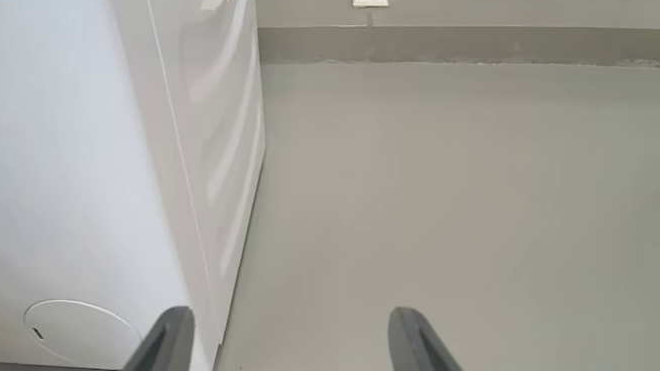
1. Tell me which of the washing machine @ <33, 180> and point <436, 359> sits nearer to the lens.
point <436, 359>
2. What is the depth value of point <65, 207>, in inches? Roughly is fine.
12
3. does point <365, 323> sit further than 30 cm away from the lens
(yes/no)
yes
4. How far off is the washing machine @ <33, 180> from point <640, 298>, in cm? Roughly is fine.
59
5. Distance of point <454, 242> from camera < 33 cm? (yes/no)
no
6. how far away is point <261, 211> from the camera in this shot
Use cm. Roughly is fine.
65
